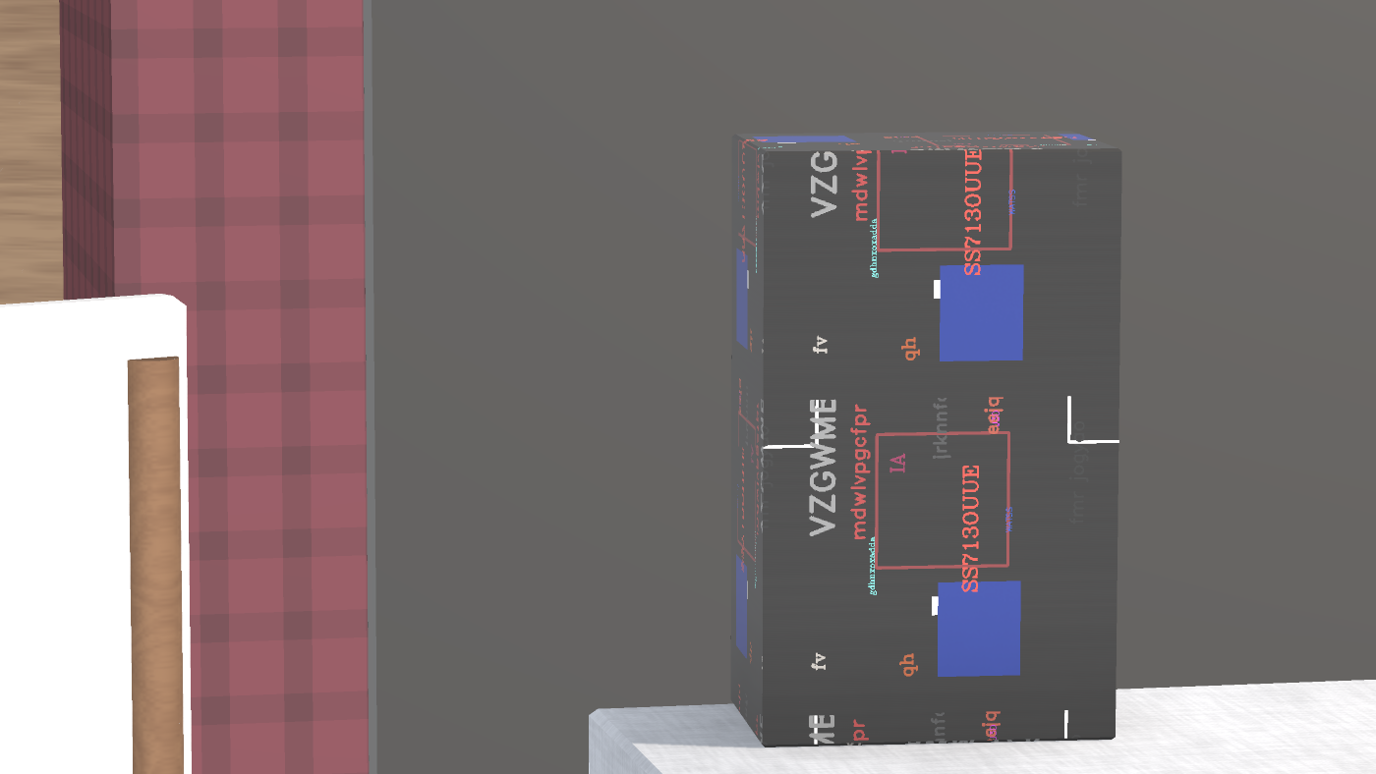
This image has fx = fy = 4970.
**Question:** What's the camera depth reading for the box at (925, 436)? Reply in plain English.
**Answer:** The box at (925, 436) sits 1.27 metres from the camera.

**Question:** What's the spatial distance between the box at (925, 436) and the point at (781, 300)? Reply in plain English.
**Answer:** The vector from the box at (925, 436) to the point at (781, 300) has a length of 0.05 metres.

**Question:** Estimate the distance that separates the point at (796, 549) and the point at (1103, 459). Reply in plain English.
**Answer:** A string stretched from the point at (796, 549) to the point at (1103, 459) would measure 0.08 metres.

**Question:** What's the spatial distance between the point at (1328, 382) and the point at (1072, 646)? Reply in plain English.
**Answer:** The estimated distance from the point at (1072, 646) to the point at (1328, 382) is 0.46 metres.

**Question:** farther from camera: the point at (1328, 382) than the point at (781, 300)? True or false?
**Answer:** true

